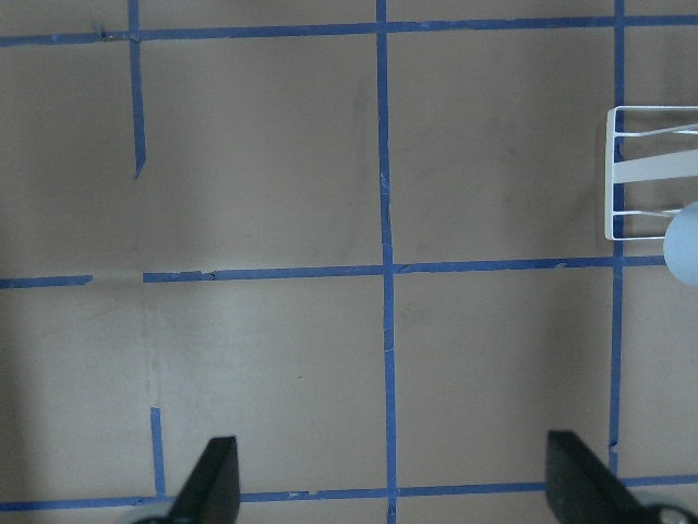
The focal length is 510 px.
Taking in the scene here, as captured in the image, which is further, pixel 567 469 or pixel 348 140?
pixel 348 140

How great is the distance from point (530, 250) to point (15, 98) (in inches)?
21.28

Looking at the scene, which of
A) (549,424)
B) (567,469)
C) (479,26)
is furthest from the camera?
(549,424)

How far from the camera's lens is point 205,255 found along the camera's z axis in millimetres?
519

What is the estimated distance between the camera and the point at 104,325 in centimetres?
52.4

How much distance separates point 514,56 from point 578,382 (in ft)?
1.13

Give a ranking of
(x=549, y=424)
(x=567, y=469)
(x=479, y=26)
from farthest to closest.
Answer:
(x=549, y=424) → (x=479, y=26) → (x=567, y=469)

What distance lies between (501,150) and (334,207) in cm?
17.9

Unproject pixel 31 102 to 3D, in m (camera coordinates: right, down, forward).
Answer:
(-0.319, -0.159, 0.502)

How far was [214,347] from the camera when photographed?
528 mm

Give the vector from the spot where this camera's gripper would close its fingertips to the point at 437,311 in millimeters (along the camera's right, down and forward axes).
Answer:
(78, -6, 367)

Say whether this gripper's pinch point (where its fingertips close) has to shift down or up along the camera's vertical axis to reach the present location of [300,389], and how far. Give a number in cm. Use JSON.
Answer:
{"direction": "down", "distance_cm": 7.6}

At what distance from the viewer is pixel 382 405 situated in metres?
0.54

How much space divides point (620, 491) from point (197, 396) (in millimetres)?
483

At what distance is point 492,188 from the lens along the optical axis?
51.7 cm

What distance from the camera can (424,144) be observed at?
512 millimetres

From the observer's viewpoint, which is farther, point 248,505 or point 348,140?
point 248,505

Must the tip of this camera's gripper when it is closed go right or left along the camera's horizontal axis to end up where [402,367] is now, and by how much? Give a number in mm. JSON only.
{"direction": "right", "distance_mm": 43}

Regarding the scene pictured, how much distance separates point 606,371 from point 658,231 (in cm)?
15.5

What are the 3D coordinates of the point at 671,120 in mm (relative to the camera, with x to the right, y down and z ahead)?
(324, -143, 511)

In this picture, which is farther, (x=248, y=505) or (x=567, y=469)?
(x=248, y=505)

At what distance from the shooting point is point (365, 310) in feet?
1.73

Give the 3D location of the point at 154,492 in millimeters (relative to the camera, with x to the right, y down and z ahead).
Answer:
(-211, 247, 541)

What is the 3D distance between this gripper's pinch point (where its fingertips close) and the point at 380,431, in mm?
398

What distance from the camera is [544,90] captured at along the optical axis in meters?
0.51

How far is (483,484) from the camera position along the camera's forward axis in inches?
21.47

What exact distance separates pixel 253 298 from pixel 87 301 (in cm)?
17.0
